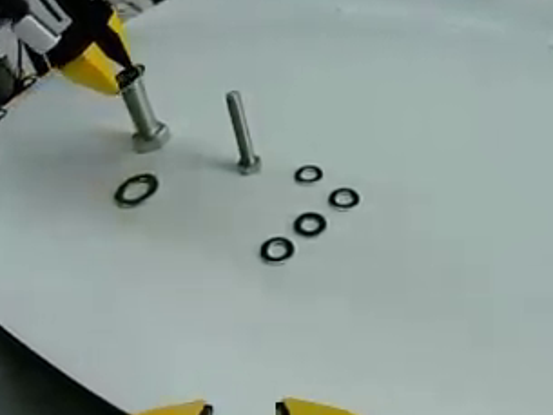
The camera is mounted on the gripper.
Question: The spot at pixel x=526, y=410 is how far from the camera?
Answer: Looks like 131 millimetres.

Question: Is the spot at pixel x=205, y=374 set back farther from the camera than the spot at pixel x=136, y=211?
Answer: Nope

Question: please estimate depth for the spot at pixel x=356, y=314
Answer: Looks like 183 millimetres.

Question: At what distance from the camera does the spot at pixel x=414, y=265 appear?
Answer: Approximately 200 millimetres.

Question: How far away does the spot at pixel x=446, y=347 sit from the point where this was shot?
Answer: About 163 millimetres from the camera.

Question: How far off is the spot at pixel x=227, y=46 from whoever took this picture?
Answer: That's 486 millimetres.

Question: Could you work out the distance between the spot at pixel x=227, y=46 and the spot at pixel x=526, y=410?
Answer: That's roughly 504 millimetres.

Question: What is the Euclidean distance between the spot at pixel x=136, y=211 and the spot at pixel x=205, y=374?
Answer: Straight line: 140 millimetres.

